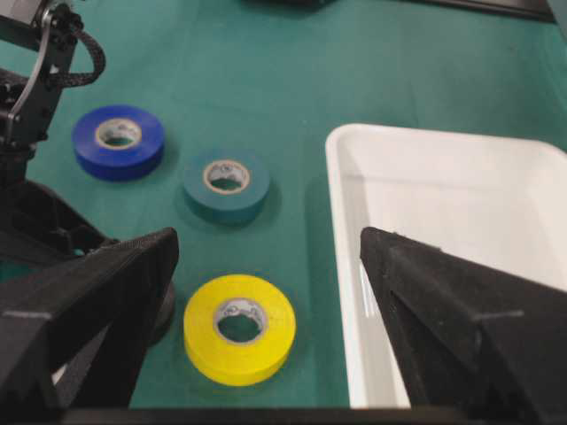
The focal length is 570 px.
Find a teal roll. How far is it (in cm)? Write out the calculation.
Pixel: (225, 181)
Edge pixels: (183, 184), (268, 188)
Apparent size = sqrt((268 - 183)^2 + (188 - 184)^2) = 85 px
Real size: about 6.7 cm
Depth = focal length * real size / apparent size = 570 * 6.7 / 85 = 44.9 cm
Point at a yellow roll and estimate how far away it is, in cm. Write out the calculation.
Pixel: (227, 362)
Edge pixels: (184, 330), (295, 330)
Apparent size = 295 - 184 = 111 px
Real size: about 7.2 cm
Depth = focal length * real size / apparent size = 570 * 7.2 / 111 = 37.0 cm
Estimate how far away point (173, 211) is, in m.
0.454
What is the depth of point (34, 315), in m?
0.089
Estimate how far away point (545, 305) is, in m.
0.091
